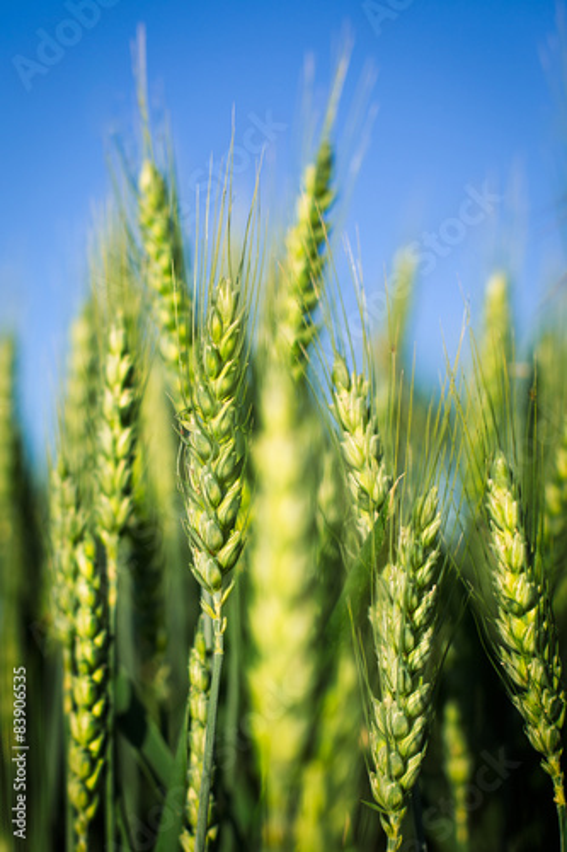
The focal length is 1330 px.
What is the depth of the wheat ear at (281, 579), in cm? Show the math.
Opposite edges: (281, 362), (281, 850)
Real size ≈ 10.1 cm
Size in the image = 850 − 362 = 488 px
Depth = focal length × real size / size in the image = 1330 × 10.1 / 488 = 27.5 cm
